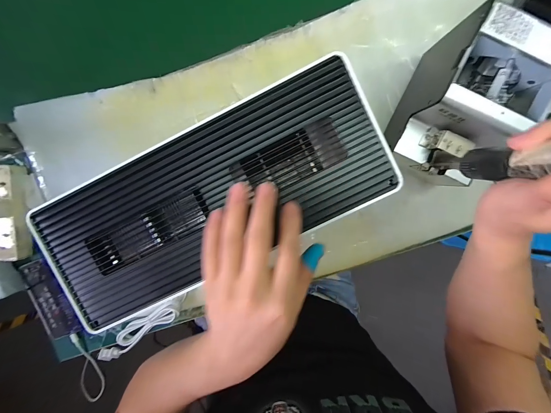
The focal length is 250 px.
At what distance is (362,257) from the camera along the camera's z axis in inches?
17.59

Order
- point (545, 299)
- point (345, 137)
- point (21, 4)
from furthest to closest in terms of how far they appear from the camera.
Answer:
point (545, 299)
point (21, 4)
point (345, 137)

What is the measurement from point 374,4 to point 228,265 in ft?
1.504

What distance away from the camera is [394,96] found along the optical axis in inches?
16.26

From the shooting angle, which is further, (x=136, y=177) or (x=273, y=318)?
(x=136, y=177)

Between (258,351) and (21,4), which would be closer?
(258,351)

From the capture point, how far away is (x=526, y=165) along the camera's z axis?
19.4 cm

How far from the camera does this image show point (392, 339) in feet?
2.260

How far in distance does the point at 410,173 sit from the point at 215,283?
388 mm

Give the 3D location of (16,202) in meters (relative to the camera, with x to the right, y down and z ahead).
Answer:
(-0.461, -0.007, 0.438)

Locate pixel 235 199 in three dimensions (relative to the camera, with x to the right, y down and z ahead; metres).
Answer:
(-0.033, -0.006, 0.205)

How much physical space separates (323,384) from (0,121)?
0.730 m

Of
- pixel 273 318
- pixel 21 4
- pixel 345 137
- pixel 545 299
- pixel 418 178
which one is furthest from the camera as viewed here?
pixel 545 299

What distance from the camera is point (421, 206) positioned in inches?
17.16

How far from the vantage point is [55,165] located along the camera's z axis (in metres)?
0.481

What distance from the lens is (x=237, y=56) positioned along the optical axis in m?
0.407

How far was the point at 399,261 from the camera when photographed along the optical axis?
699mm

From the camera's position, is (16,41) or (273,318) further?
(16,41)

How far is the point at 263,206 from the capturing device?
20.5 centimetres

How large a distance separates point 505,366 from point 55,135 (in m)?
0.781

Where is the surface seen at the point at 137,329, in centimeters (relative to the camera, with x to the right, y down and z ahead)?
(-26.7, 23.7, 47.4)

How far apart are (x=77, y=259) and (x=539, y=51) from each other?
0.548m

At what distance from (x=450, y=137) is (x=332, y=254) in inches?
9.75
